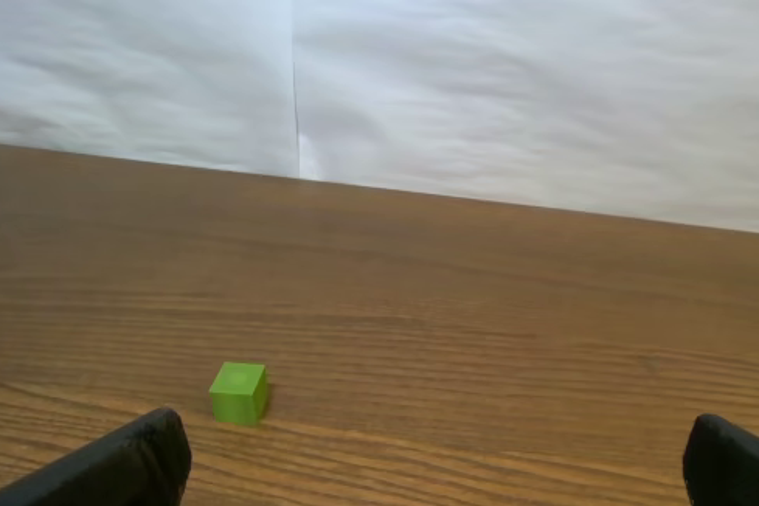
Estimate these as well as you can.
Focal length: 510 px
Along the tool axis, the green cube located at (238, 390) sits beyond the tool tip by 164 mm.
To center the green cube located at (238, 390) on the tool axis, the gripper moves 121 mm to the left and 127 mm down.
